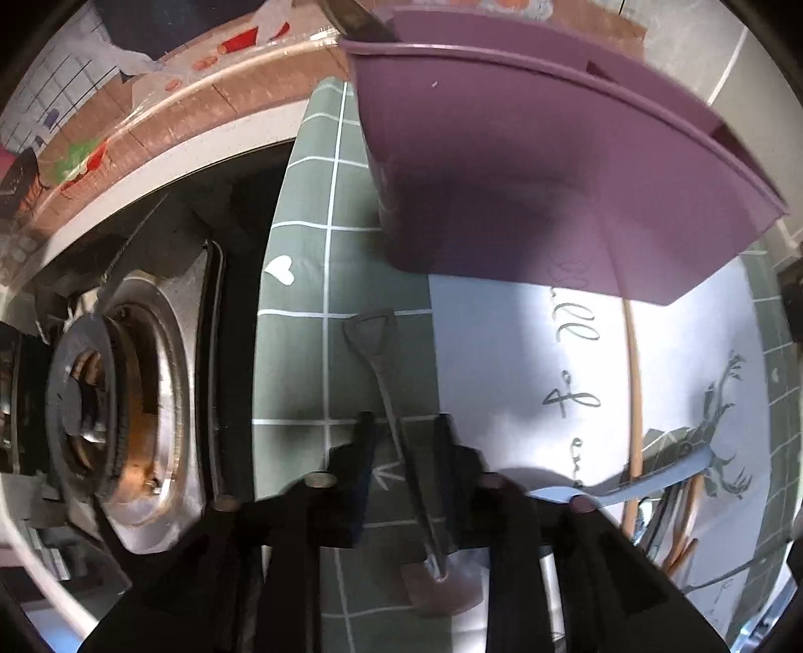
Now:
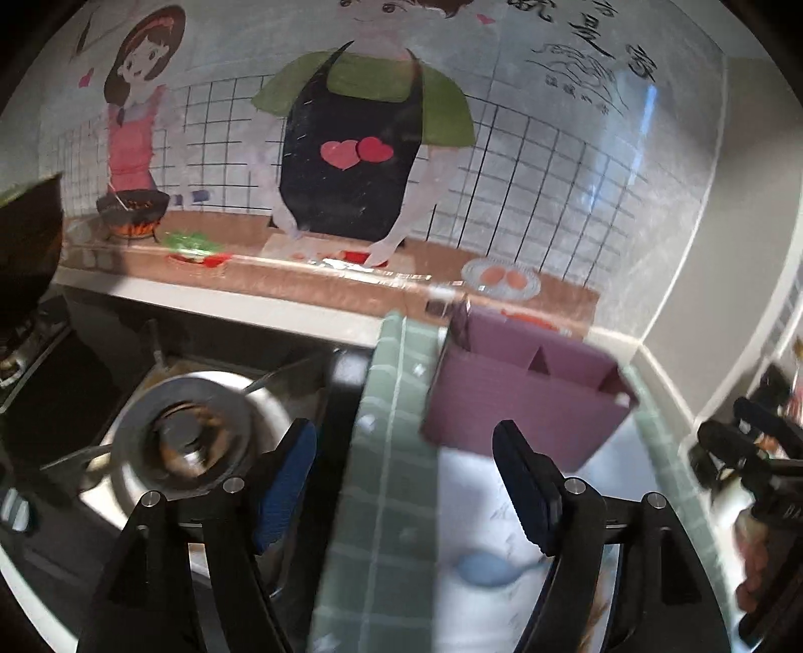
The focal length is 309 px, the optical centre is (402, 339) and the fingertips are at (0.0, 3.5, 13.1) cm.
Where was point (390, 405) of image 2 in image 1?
[324, 223]
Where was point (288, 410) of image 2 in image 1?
[176, 298]
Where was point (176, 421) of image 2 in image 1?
[65, 397]
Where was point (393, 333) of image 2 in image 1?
[323, 106]
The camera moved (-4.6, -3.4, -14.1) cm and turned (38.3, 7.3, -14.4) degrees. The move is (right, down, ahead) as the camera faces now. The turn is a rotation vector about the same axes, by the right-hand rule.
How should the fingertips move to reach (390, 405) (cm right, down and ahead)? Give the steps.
In image 1: (324, 223)
Lens distortion: small
Without the rotation = (324, 223) rotated by (-38.3, -7.3, 14.4) degrees = (289, 414)
Disparity in x = 289 - 390 = -101 px
Pixels from centre = 289 - 402 = -113 px
Depth = (focal length * move right - pixels from centre * move ahead) / disparity = (309 * (-4.6) - (-113) * (-14.1)) / (-101) = (-1421.4 - 1593.3) / (-101) = -3014.7 / (-101) = 29.8 cm
Right of the camera = (x - centre x) * depth / focal length = (390 - 402) * 29.8 / 309 = -1.2 cm
Down from the camera = (y - centre y) * depth / focal length = (405 - 339) * 29.8 / 309 = 6.4 cm
From the fingertips = (right, down, depth) - fingertips = (-1.2, 6.4, 29.8) - (0.0, 3.5, 13.1) = (-1.2, 2.9, 16.7) cm
Between the fingers? no
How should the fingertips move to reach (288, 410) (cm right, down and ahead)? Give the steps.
In image 1: (176, 298)
Lens distortion: too large to triangulate
Estimated depth ~ 26.1 cm
Right of the camera ~ -10.3 cm
Down from the camera ~ 6.4 cm
From the fingertips = (right, down, depth) - fingertips = (-10.3, 6.4, 26.1) - (0.0, 3.5, 13.1) = (-10.3, 2.9, 13.0) cm
Between the fingers? no
